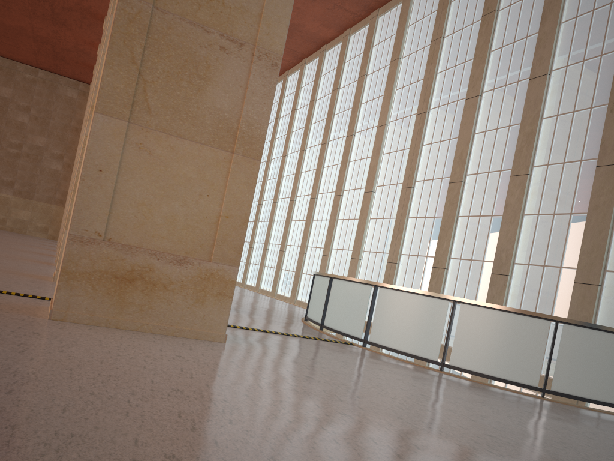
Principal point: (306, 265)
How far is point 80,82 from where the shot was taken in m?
57.1

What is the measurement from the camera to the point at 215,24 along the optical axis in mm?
9629

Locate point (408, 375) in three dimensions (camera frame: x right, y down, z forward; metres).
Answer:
(2.03, 2.21, 10.66)

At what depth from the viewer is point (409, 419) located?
22.3ft

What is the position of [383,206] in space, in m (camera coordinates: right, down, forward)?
(3.75, -2.87, 26.06)

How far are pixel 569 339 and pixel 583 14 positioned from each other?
12075 millimetres

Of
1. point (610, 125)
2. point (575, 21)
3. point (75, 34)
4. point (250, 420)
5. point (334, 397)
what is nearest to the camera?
point (250, 420)

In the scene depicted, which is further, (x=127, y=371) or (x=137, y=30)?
(x=137, y=30)

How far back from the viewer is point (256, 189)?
44072mm

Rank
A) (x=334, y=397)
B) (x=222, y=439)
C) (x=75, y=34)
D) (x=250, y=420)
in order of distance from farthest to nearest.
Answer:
1. (x=75, y=34)
2. (x=334, y=397)
3. (x=250, y=420)
4. (x=222, y=439)

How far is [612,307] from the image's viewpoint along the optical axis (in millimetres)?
14616

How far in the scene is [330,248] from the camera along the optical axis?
29955 millimetres

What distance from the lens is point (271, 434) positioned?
16.5ft

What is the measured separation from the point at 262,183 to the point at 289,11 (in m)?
32.4

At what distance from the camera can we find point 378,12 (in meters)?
30.2

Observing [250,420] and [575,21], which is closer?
[250,420]

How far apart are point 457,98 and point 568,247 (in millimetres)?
9113

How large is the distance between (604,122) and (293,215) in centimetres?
2230

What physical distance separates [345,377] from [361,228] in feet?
61.7

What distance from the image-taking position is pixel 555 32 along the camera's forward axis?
59.5 feet

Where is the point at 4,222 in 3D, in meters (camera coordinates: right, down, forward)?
(-31.53, -4.41, 55.30)

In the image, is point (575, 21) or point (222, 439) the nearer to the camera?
point (222, 439)

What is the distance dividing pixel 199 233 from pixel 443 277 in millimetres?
13375
